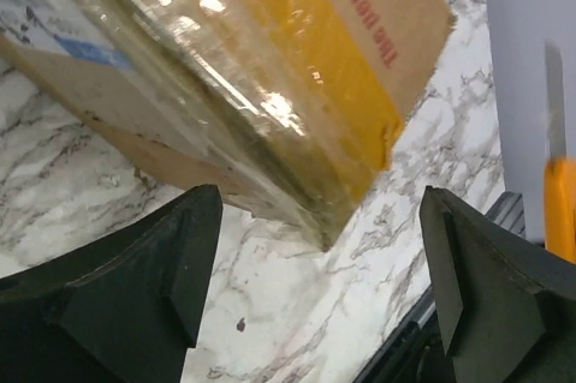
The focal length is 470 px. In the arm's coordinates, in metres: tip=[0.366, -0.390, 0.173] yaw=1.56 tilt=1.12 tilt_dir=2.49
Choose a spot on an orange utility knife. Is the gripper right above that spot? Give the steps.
Orange utility knife: pixel (563, 195)
Where the gripper would land: (290, 192)
Offset right in the image: about 0.106 m
Offset up in the image: about -0.010 m
Image right, in the arm's axes = (cos(yaw), sin(yaw)) = (cos(1.56), sin(1.56)) = (0.011, 1.000)
Image up, in the arm's axes = (-sin(yaw), cos(yaw)) = (-1.000, 0.011)
Move = offset right * image right + offset up * image up = 0.106 * (0.011, 1.000) + (-0.010) * (-1.000, 0.011) = (0.011, 0.106) m
New position = tip + move = (0.366, -0.390) + (0.011, 0.106) = (0.377, -0.284) m
Distance to move = sqrt(0.011^2 + 0.106^2) = 0.107 m
Lined up (within 0.02 m)? 0.107 >= 0.02, so no
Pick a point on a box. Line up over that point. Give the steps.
Box: pixel (230, 5)
Where the gripper would land: (290, 192)
Offset right in the image: about -0.027 m
Offset up in the image: about 0.057 m
Image right, in the arm's axes = (cos(yaw), sin(yaw)) = (cos(1.56), sin(1.56)) = (0.011, 1.000)
Image up, in the arm's axes = (-sin(yaw), cos(yaw)) = (-1.000, 0.011)
Move = offset right * image right + offset up * image up = -0.027 * (0.011, 1.000) + 0.057 * (-1.000, 0.011) = (-0.057, -0.026) m
New position = tip + move = (0.366, -0.390) + (-0.057, -0.026) = (0.309, -0.416) m
Distance to move = sqrt((-0.057)^2 + (-0.026)^2) = 0.063 m
Lined up before moving (within 0.02 m)? 0.063 >= 0.02, so no
